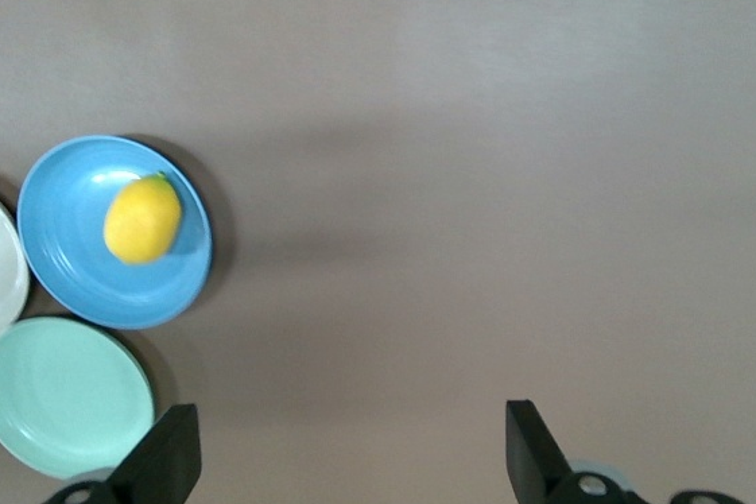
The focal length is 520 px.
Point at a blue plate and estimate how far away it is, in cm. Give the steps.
Pixel: (82, 285)
Edges: (41, 158), (189, 306)
Size in pixels = sqrt((189 - 41)^2 + (306 - 158)^2) = 209 px
Real size ≈ 20.6 cm
Distance = focal length * real size / size in pixels = 520 * 20.6 / 209 = 51.3 cm
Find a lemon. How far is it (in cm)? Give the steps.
Pixel: (140, 218)
Edges: (106, 246), (178, 198)
Size in pixels = sqrt((178 - 106)^2 + (246 - 198)^2) = 87 px
Real size ≈ 7.6 cm
Distance = focal length * real size / size in pixels = 520 * 7.6 / 87 = 45.4 cm
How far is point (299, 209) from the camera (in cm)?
52.5
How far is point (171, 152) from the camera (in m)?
0.52
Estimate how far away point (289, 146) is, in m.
0.51
